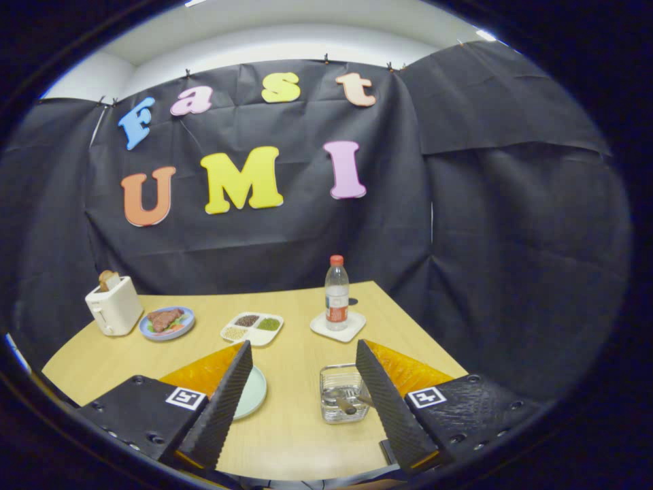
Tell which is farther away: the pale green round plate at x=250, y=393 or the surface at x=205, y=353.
The surface at x=205, y=353

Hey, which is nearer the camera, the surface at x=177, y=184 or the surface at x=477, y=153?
The surface at x=477, y=153

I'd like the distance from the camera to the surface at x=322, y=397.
27.2 cm

